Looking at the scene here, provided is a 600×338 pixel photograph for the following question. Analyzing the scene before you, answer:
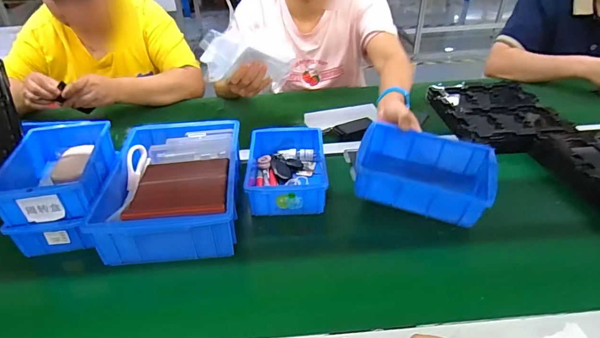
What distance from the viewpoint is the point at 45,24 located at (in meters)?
1.047

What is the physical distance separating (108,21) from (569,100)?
4.186ft

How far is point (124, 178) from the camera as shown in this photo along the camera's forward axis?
0.638m

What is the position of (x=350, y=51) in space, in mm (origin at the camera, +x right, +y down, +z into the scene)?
(139, -322, 1084)

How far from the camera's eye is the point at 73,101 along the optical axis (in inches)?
33.79

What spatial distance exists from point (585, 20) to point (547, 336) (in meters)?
1.094

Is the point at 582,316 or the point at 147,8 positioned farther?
the point at 147,8

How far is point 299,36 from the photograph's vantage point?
1.096 metres

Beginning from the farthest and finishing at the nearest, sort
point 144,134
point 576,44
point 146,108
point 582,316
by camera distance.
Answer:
point 576,44, point 146,108, point 144,134, point 582,316

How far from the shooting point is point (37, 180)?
627 mm

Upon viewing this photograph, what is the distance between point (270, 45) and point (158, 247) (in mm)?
747

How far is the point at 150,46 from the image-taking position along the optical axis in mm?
1071

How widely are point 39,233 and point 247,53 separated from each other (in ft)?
1.569

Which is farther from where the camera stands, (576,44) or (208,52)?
(576,44)

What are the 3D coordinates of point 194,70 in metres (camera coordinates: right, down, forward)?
(-0.299, -0.276, 1.082)

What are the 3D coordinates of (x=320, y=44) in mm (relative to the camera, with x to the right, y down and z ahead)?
(55, -346, 1100)

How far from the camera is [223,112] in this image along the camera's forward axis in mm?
1005

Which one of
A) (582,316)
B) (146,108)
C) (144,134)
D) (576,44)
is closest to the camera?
(582,316)

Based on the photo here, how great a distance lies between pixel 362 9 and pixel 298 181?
0.570m

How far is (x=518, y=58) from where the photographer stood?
1119 mm

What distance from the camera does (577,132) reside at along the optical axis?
794mm

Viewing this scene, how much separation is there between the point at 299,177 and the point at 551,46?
964 millimetres

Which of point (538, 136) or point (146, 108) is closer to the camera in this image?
point (538, 136)
